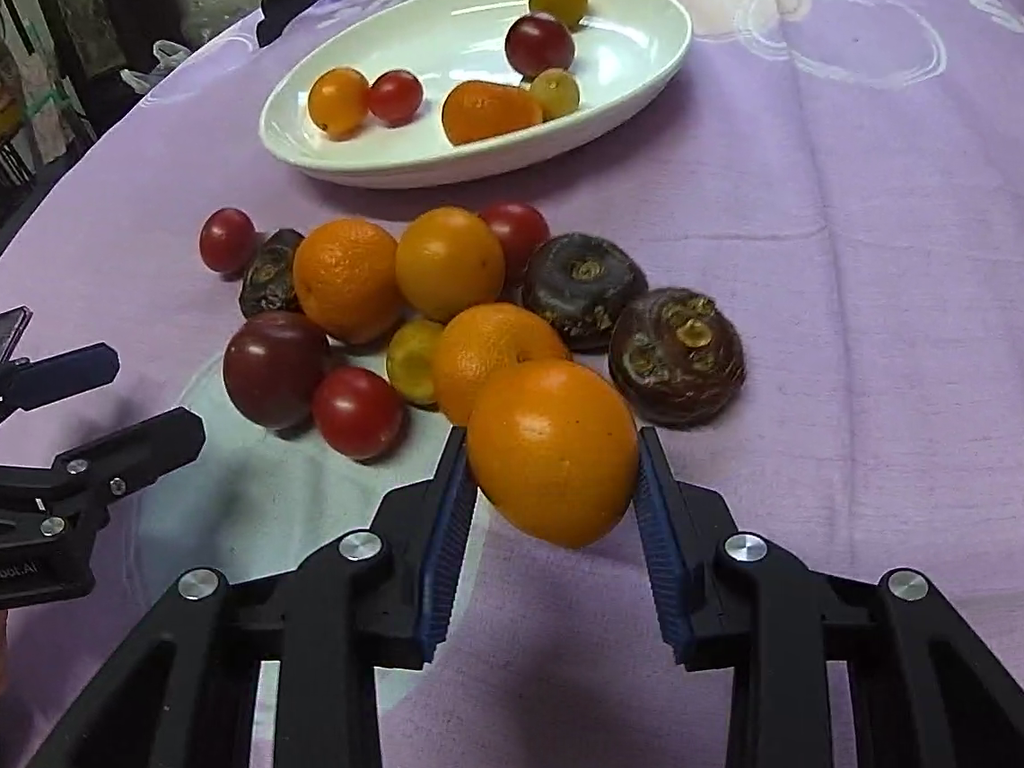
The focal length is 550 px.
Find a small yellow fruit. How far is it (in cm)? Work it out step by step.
Pixel: (415, 342)
Edge pixels: (408, 401), (417, 320)
Apparent size = √((417 − 408)² + (401 − 320)²) = 81 px
Actual size ≈ 2.6 cm
Distance from the camera = focal length × actual size / apparent size = 550 × 2.6 / 81 = 17.7 cm
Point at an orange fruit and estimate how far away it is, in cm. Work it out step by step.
Pixel: (549, 431)
Edge pixels: (524, 531), (583, 366)
Apparent size = √((583 − 524)² + (531 − 366)²) = 175 px
Actual size ≈ 3.5 cm
Distance from the camera = focal length × actual size / apparent size = 550 × 3.5 / 175 = 11.0 cm
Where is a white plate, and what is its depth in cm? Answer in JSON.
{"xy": [634, 38], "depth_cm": 31.3}
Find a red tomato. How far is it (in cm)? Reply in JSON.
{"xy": [360, 411], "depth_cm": 16.0}
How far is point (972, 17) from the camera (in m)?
0.29
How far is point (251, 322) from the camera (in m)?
0.17
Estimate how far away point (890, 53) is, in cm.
27.3
